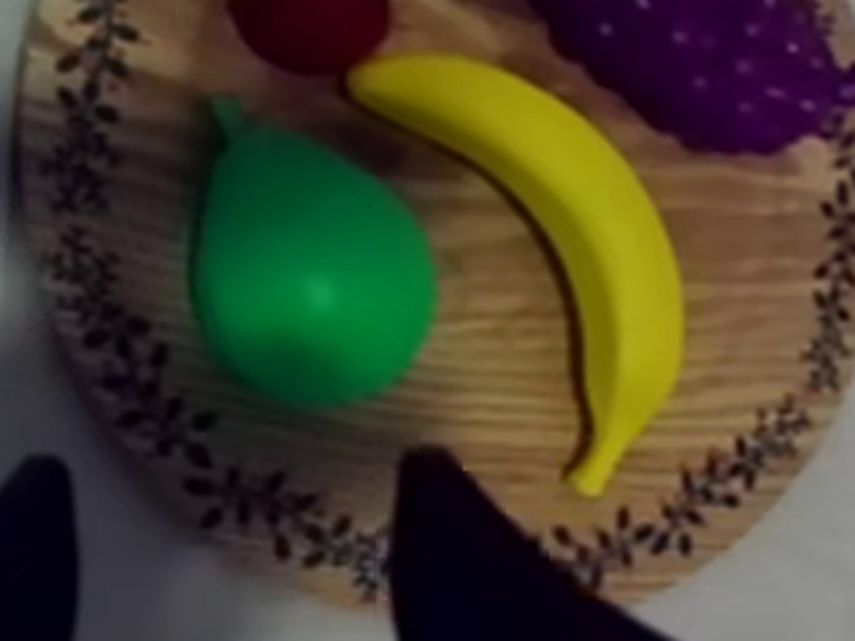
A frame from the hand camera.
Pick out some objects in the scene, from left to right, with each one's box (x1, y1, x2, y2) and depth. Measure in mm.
green toy pear: [192, 100, 436, 411]; 254 mm
yellow toy banana: [346, 54, 685, 498]; 290 mm

